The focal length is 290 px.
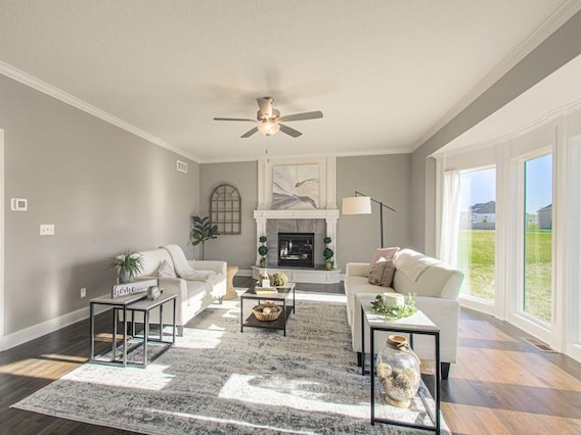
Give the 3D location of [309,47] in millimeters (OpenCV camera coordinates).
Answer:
(157, -1453, 2454)

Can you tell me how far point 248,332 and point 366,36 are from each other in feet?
10.1

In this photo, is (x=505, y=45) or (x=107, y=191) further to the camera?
(x=107, y=191)

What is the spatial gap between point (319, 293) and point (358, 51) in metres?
3.74

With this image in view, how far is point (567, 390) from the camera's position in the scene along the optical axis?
2285mm

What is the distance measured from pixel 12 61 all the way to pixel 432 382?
4.68m

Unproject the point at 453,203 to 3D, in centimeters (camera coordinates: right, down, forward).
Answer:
(256, -22, 465)

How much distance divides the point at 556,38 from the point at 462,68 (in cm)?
74

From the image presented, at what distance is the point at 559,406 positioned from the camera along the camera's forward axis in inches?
82.2

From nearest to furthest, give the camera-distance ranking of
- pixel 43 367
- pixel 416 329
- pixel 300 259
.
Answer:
pixel 416 329, pixel 43 367, pixel 300 259

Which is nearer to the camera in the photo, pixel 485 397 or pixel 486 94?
pixel 485 397

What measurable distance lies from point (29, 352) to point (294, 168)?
204 inches

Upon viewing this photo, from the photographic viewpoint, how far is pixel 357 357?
102 inches

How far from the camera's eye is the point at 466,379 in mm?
2391

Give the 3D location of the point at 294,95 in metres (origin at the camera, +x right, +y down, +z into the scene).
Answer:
(0.04, -1.44, 3.37)

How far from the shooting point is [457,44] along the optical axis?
2.45 meters

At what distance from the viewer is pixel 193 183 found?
649 cm

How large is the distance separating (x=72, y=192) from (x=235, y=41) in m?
2.69

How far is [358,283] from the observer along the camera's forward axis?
3773 mm

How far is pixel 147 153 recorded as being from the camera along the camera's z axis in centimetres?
479

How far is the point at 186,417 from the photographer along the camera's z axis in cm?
181

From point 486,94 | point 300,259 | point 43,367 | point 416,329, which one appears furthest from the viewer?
point 300,259

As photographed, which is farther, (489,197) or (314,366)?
(489,197)
